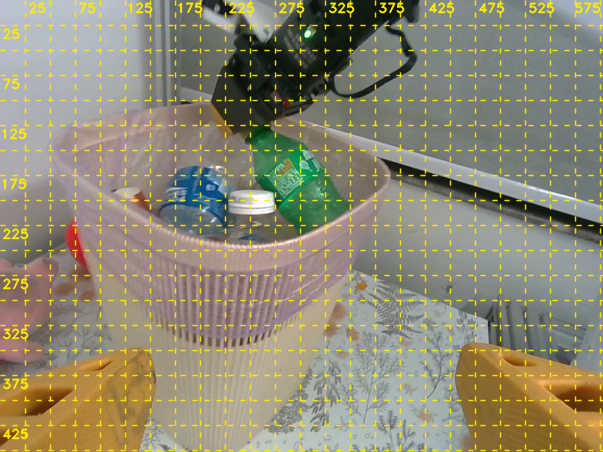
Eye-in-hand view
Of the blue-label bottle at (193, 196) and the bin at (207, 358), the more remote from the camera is the blue-label bottle.
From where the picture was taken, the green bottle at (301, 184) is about 34.6 cm away.
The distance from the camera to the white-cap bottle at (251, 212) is 32.4 cm.
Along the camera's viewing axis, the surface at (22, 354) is 42.0 cm out.
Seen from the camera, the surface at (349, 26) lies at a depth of 27.5 cm.
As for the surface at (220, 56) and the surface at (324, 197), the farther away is the surface at (220, 56).
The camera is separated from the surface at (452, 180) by 68.9 cm.
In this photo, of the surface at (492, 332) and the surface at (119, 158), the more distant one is the surface at (492, 332).
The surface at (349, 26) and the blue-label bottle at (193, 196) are 18.8 cm apart.
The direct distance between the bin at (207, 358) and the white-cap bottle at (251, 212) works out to 12.4 cm.
